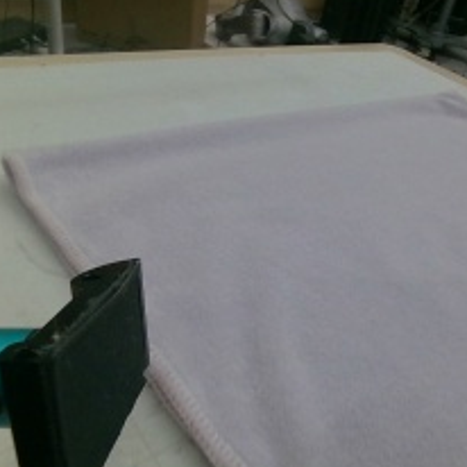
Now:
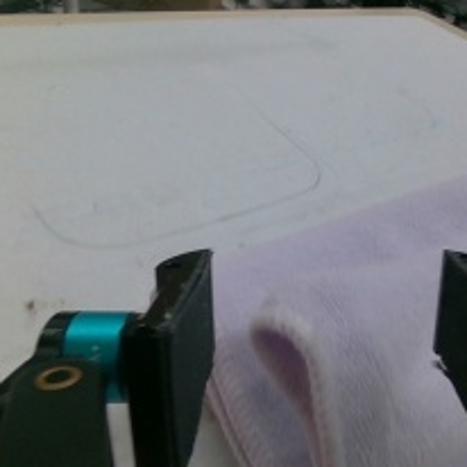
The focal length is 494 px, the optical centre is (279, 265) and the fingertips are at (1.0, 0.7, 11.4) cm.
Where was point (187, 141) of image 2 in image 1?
[167, 173]
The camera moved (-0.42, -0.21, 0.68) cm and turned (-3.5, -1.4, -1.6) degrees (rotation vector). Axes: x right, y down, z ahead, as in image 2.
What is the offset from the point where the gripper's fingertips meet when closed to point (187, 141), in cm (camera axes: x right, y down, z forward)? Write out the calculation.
Same point in image 1: (167, 173)
Lens distortion: small
With the camera's turn undone = (167, 173) rotated by (3.5, 1.4, 1.6) degrees = (181, 139)
Disparity in x = 181 − 187 = -6 px, too small to triangulate
Depth by eye ≈ 26.5 cm
Right of the camera = (x − centre x) × depth / focal length = (187 − 279) × 26.5 / 494 = -4.9 cm
Down from the camera = (y − centre y) × depth / focal length = (141 − 265) × 26.5 / 494 = -6.7 cm
From the fingertips = (right, down, depth) − fingertips = (-4.9, -6.7, 26.5) − (1.0, 0.7, 11.4) = (-5.9, -7.4, 15.1) cm
Between the fingers? no
